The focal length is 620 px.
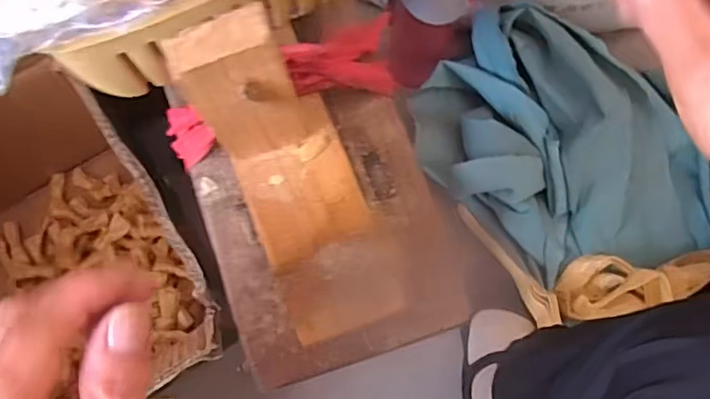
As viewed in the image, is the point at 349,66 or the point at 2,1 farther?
the point at 349,66

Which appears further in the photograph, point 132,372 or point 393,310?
point 393,310

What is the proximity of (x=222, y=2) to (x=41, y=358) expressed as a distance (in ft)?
0.596

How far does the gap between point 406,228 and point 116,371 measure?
0.191m

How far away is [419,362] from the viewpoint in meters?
0.668

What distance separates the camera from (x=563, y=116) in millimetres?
672

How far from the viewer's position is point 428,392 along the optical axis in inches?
26.08

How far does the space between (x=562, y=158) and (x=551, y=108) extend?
0.182 ft

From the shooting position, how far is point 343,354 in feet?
1.084

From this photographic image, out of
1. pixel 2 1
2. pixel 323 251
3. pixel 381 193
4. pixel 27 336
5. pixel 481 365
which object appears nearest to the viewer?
pixel 27 336

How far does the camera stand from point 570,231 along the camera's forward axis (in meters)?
0.695

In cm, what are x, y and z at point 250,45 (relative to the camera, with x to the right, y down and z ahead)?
(-4.1, -6.0, 24.7)

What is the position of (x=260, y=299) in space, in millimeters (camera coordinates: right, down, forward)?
(-52, 55, 339)

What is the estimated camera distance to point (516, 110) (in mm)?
674

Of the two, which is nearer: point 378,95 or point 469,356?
point 378,95

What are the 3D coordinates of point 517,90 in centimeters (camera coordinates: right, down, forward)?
(17.2, -11.4, 67.3)

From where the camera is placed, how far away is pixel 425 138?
2.138 ft

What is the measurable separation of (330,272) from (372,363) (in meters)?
0.385

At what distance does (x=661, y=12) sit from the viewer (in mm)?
262

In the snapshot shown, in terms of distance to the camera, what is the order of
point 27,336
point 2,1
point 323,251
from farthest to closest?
point 323,251 → point 2,1 → point 27,336

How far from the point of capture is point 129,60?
0.996ft

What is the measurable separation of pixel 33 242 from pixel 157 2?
530mm

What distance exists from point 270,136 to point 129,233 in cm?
37.8
